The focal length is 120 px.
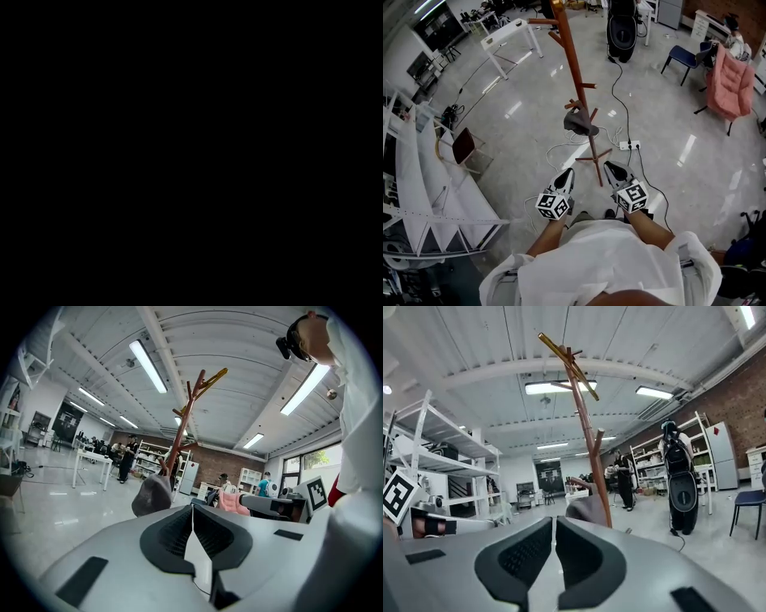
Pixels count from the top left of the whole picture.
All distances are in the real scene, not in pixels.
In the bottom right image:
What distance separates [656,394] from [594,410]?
174.1cm

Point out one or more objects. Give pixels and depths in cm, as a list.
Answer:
- rack pole (590, 443): 40.3 cm
- cap (585, 508): 32.7 cm

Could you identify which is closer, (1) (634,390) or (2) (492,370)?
(2) (492,370)

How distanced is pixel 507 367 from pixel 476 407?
1.37 metres

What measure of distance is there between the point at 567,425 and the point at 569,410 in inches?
30.60

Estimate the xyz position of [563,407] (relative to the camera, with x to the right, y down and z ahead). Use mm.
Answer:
(-275, -1343, 3033)

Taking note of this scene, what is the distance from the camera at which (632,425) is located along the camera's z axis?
4.80 m

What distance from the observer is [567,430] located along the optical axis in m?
4.43

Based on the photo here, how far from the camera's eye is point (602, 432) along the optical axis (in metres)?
0.32

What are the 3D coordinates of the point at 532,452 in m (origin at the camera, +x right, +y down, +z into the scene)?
(-1.773, -0.263, 5.050)

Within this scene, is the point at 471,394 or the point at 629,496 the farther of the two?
the point at 629,496

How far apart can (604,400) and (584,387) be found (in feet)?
4.48

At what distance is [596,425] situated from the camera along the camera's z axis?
14.816 ft

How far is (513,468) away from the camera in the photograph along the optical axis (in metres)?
5.19

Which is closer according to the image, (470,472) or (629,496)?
(470,472)

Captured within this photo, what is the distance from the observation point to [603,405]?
11.015ft

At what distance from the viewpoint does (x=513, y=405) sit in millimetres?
2451

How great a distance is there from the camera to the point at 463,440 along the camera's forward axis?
1.31 meters
